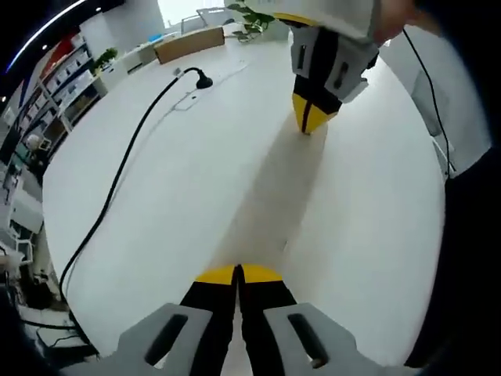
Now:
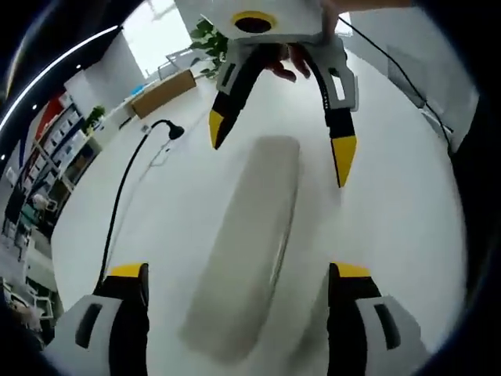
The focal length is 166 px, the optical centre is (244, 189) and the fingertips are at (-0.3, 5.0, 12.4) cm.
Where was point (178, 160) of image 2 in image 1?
[202, 110]
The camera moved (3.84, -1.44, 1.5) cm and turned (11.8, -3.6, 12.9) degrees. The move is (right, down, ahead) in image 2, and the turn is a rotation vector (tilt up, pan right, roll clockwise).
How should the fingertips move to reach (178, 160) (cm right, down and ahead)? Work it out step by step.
Match in image 1: (202, 110)
Lens distortion: small
Without the rotation = (202, 110) rotated by (-11.8, 3.6, -12.9) degrees = (204, 158)
Disparity in x = 204 − 178 = 26 px
Pixels from centre = 204 − 244 = -40 px
Depth = (focal length × move right − pixels from centre × move ahead) ÷ disparity = (166 × 3.84 − (-40) × 1.5) ÷ 26 = (637.44 − (-60)) ÷ 26 = 697.44 ÷ 26 = 26.8 cm
Right of the camera ≈ -11.4 cm
Down from the camera ≈ -5.0 cm
From the fingertips = (right, down, depth) − fingertips = (-11.4, -5.0, 26.8) − (-0.3, 5.0, 12.4) = (-11.1, -10.0, 14.4) cm
Would the fingertips close on that exact spot? no
